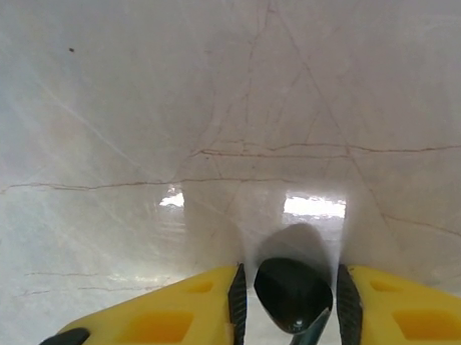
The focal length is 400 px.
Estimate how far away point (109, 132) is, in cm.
7.9
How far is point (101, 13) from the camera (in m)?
0.068
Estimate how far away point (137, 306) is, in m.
0.070
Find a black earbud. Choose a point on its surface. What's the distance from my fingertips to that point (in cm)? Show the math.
Where the fingertips would meet: at (291, 285), depth ≈ 9.3 cm
Black earbud: at (292, 291), depth ≈ 8.5 cm
Ahead = object depth - fingertip depth = 8.5 - 9.3 = -0.8 cm
Right of the fingertips ≈ 0.0 cm
Down from the fingertips ≈ -0.2 cm
Distance = √(ahead² + right² + down²) = √((-0.8)² + 0.0² + (-0.2)²) = 0.8 cm
